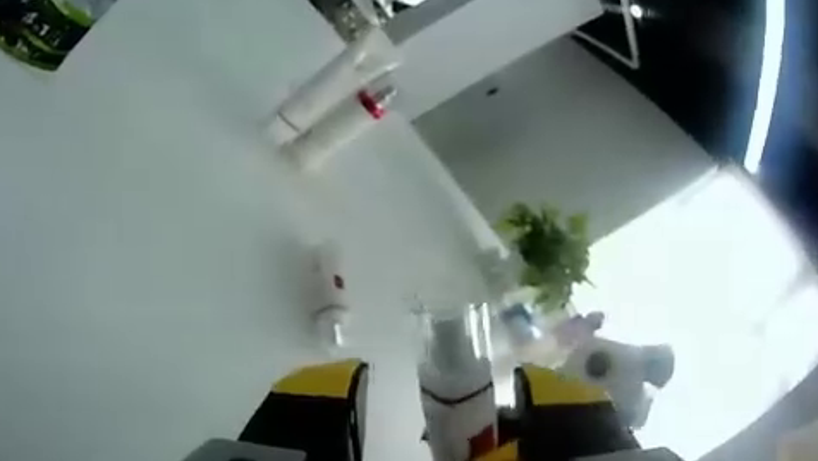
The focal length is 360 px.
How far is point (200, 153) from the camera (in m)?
0.280
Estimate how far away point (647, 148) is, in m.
2.633
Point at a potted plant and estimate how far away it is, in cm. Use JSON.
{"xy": [552, 246], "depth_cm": 112.8}
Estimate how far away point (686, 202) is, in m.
2.290
